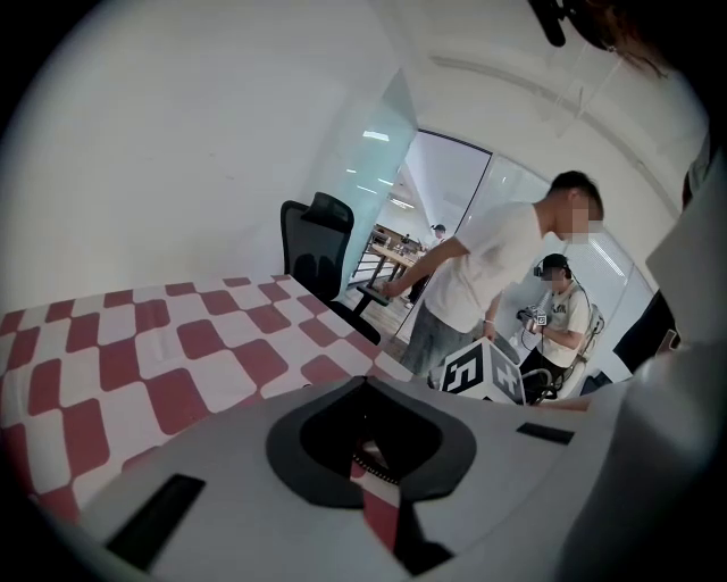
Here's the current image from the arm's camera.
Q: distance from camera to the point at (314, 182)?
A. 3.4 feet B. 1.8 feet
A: A.
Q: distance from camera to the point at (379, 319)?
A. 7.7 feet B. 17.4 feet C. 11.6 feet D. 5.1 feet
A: A.
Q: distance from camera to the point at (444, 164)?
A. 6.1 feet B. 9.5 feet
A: A.
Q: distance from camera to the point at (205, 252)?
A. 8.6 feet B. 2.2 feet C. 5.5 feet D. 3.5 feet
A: B.
